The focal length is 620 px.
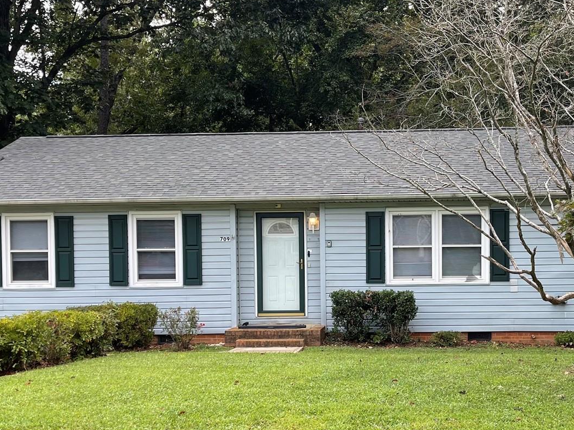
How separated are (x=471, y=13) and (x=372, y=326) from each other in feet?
17.0

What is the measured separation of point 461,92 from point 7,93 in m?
11.1

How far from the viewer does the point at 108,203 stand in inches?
457

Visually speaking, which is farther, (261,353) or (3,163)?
(3,163)

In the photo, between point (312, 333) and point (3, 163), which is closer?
point (312, 333)

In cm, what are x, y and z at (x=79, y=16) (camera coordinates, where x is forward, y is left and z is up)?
(2186, 650, 629)

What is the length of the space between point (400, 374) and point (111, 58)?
63.3ft

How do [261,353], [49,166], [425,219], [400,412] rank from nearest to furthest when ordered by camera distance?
1. [400,412]
2. [261,353]
3. [425,219]
4. [49,166]

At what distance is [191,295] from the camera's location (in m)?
11.5

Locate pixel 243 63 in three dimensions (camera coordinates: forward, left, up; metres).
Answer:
(20.01, 1.25, 4.59)

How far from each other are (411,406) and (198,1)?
15458 millimetres

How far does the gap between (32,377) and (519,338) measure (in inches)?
298

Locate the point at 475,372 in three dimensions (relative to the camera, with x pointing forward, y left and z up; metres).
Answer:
(7.11, -2.26, -1.89)

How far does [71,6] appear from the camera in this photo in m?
20.5

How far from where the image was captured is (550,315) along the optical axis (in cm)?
1032

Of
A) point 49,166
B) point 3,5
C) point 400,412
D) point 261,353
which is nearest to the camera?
point 400,412

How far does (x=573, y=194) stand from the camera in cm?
635

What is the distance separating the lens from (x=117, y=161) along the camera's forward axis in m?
13.2

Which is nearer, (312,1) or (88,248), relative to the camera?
(88,248)

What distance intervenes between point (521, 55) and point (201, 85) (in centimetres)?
1302

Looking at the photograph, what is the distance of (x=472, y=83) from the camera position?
36.5 feet

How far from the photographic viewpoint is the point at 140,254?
1182 centimetres

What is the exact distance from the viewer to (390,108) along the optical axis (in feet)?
53.1
